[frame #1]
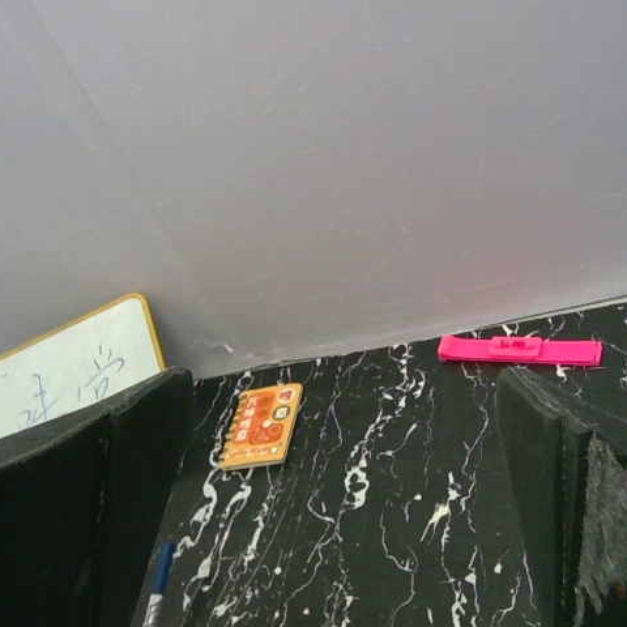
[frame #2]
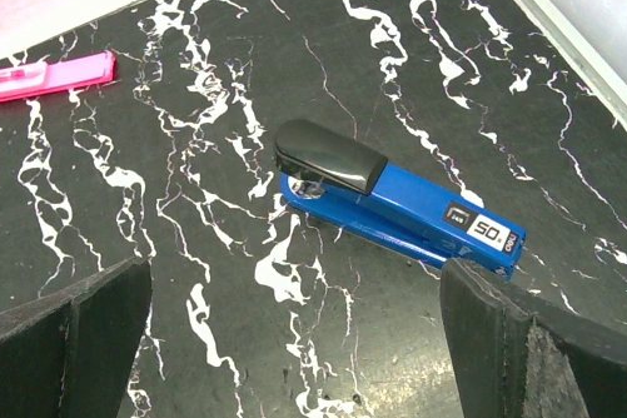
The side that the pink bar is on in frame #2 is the left.
